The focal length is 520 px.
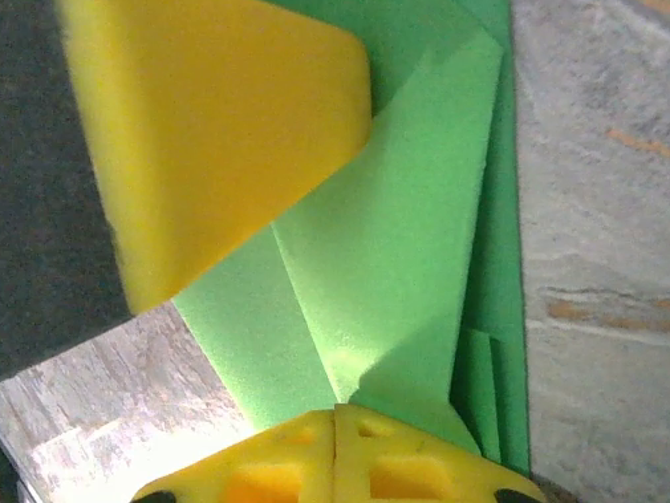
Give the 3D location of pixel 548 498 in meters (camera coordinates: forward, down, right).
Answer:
(0.073, 0.034, 0.030)

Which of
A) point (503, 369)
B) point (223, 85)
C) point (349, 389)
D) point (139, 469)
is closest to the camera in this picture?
point (223, 85)

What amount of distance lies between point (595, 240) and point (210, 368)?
9.4 cm

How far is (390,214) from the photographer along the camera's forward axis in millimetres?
78

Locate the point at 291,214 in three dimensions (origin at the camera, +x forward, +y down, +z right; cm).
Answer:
(9.3, -0.7, -0.8)

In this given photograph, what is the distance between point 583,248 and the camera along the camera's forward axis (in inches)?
2.45

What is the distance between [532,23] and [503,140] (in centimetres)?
1.4

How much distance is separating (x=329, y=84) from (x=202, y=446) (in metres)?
0.109

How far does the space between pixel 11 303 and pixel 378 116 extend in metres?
0.052

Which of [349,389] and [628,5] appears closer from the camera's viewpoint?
[628,5]

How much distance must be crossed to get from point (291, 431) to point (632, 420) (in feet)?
0.156

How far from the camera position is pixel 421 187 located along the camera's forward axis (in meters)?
0.073

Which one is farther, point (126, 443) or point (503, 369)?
point (126, 443)

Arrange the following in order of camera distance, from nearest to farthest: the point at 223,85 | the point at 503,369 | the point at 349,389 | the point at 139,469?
1. the point at 223,85
2. the point at 503,369
3. the point at 349,389
4. the point at 139,469

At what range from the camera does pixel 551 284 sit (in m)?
0.066

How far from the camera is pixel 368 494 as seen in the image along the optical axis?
64 millimetres

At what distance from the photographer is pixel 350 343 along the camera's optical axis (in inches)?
3.58

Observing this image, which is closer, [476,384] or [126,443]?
[476,384]

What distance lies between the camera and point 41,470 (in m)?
0.258

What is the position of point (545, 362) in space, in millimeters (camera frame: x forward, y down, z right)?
(69, 15, 28)

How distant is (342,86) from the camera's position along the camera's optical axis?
0.066 meters

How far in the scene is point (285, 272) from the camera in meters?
0.101

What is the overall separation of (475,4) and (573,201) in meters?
0.027
